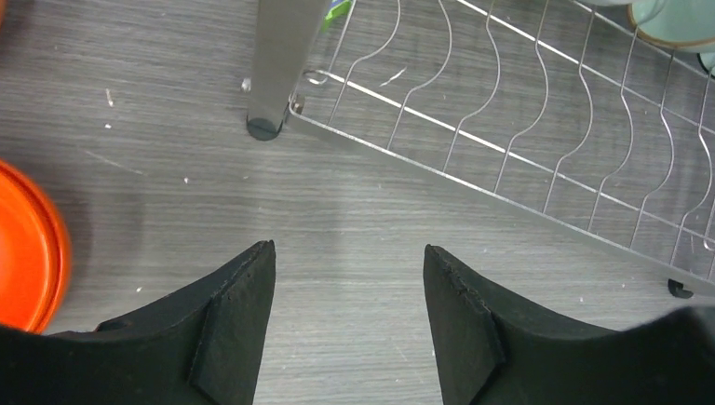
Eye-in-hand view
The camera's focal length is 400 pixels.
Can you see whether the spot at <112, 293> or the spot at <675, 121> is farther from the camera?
The spot at <675, 121>
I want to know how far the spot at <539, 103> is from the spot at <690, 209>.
Around 18.1 cm
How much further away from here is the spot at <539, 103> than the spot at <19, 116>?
Around 9.4 cm
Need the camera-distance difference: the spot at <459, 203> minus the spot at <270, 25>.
Around 17.2 cm
